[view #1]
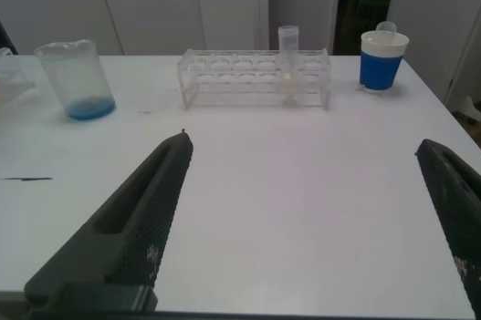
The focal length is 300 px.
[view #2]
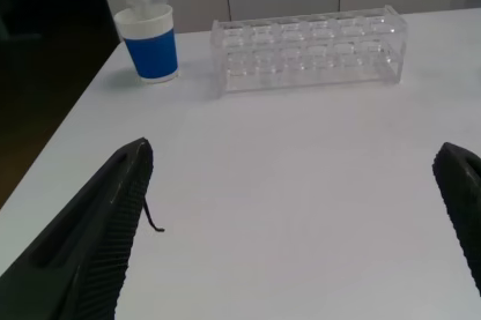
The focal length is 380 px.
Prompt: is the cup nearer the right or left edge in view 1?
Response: right

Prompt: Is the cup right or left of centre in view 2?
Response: left

